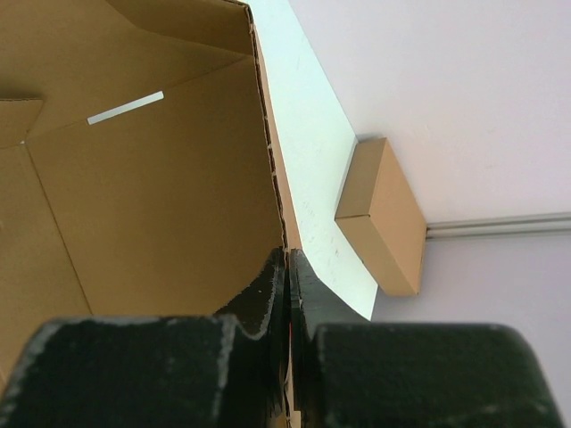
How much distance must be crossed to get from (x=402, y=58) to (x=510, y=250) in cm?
43.0

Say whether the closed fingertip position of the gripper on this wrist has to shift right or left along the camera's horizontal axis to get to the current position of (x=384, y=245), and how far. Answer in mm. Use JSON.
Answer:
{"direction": "right", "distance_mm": 160}

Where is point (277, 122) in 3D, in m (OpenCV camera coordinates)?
(-0.016, -0.128, 0.474)

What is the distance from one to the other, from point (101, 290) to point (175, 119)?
12.7 centimetres

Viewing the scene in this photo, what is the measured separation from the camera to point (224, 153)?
194mm

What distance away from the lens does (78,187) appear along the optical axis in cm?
22.6

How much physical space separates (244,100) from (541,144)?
22.95 inches

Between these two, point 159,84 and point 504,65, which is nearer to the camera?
point 159,84

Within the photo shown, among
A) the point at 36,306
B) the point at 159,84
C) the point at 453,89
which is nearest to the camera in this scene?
the point at 159,84

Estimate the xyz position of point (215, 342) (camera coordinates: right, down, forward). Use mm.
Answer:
(-7, 12, 32)

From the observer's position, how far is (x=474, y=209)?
719mm

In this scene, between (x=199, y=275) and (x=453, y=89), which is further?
(x=453, y=89)

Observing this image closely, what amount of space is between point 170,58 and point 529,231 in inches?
29.23

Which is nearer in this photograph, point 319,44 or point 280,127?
point 280,127

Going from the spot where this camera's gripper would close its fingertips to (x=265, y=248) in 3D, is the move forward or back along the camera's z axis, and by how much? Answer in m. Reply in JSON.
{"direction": "forward", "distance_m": 0.045}

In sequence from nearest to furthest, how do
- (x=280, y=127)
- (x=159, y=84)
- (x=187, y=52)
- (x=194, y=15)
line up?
(x=194, y=15) → (x=187, y=52) → (x=159, y=84) → (x=280, y=127)

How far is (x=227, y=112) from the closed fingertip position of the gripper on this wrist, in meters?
0.09

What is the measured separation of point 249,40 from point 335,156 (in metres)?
0.45

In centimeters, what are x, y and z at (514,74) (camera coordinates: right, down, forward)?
(32.6, -20.6, 50.0)

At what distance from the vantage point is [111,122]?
213mm

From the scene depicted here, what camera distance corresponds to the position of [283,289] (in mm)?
99

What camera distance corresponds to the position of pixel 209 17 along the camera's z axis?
14.8 centimetres

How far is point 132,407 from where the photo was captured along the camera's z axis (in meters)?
0.03

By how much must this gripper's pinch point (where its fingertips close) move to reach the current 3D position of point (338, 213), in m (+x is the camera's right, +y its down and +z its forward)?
(0.082, -0.022, 0.426)

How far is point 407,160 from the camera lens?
68.0 centimetres

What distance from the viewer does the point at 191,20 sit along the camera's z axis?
0.15 meters

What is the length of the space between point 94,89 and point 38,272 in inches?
4.78
